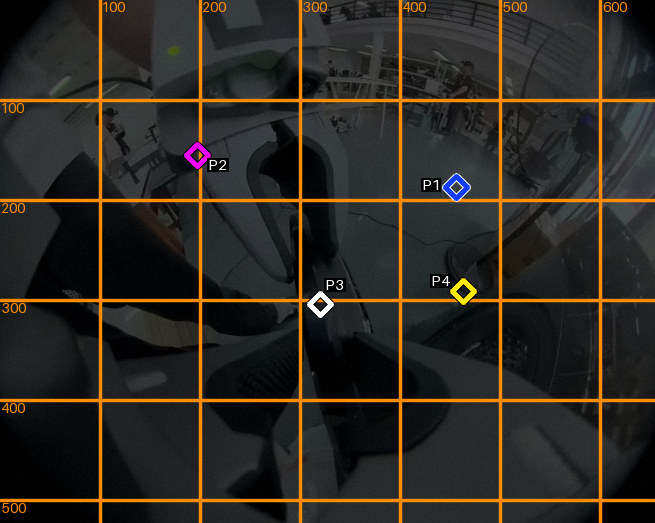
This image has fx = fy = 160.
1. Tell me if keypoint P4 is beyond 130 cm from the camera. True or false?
false
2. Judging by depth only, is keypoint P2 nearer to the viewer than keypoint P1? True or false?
true
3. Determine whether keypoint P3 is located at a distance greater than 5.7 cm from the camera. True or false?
true
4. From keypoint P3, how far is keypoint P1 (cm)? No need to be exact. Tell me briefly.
Straight-line distance, keypoint P3 to keypoint P1: 202 cm.
